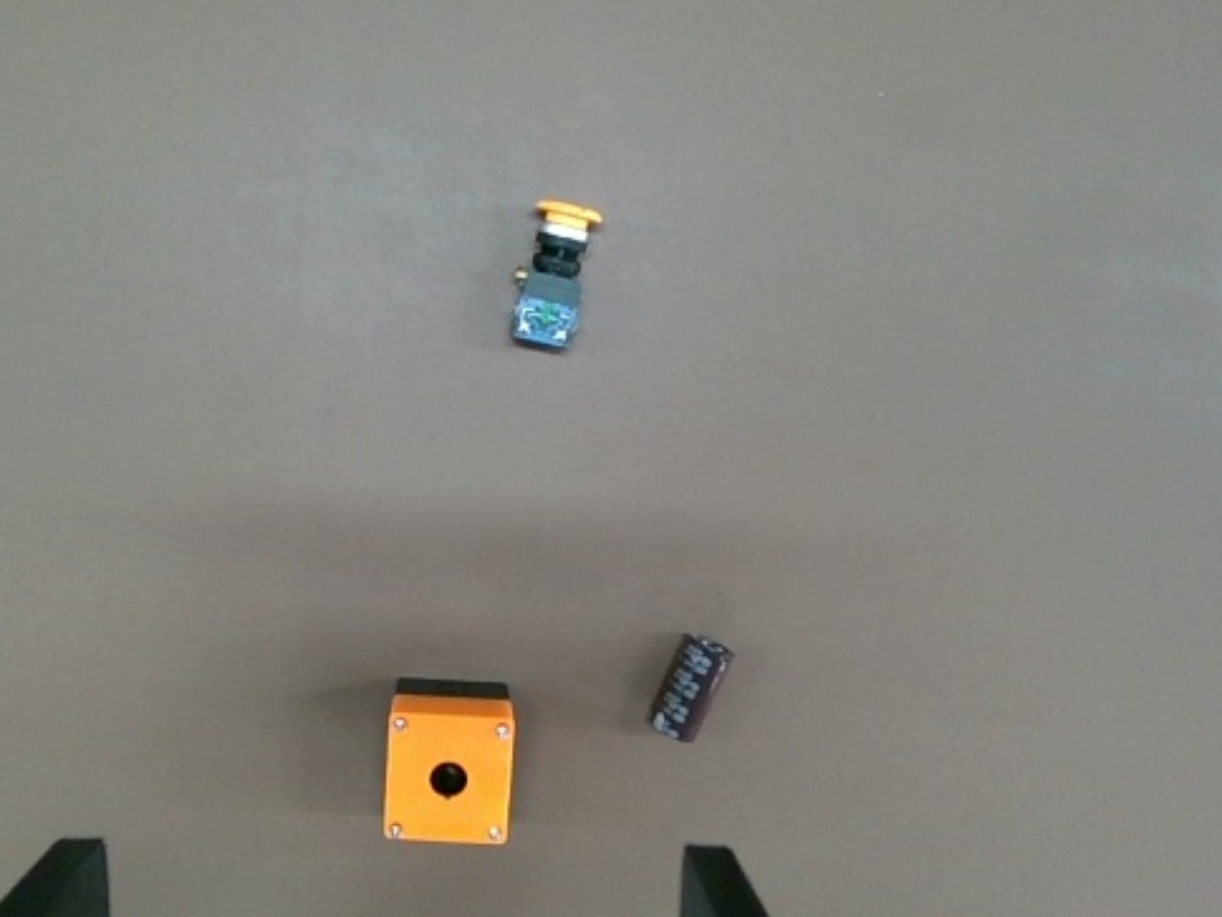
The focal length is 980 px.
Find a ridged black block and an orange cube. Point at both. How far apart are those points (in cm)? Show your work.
Ridged black block: pixel (688, 685), depth ≈ 59.6 cm
Orange cube: pixel (450, 766), depth ≈ 57.3 cm
Difference in the image plane ≈ 15.1 cm
Depth difference = 59.6 - 57.3 = 2.3 cm
Total distance = √(difference in the image plane² + depth difference²) = √(15.1² + 2.3²) = 15.3 cm
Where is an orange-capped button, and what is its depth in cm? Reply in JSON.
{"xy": [551, 281], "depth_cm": 55.1}
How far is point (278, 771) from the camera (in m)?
0.629
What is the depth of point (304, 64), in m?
0.555
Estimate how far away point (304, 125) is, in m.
0.561
